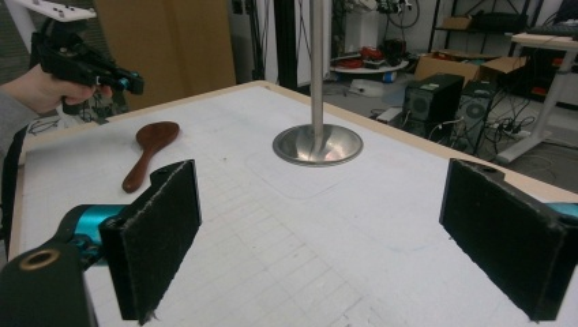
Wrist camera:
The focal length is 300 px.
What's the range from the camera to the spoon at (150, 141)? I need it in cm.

~51.3 centimetres

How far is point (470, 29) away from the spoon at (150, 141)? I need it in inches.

~131.1 inches

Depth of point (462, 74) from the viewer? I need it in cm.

~237.5 centimetres

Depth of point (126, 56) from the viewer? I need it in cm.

~189.4 centimetres

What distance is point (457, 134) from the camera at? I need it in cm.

~167.3 centimetres

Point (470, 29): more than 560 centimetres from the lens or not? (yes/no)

no

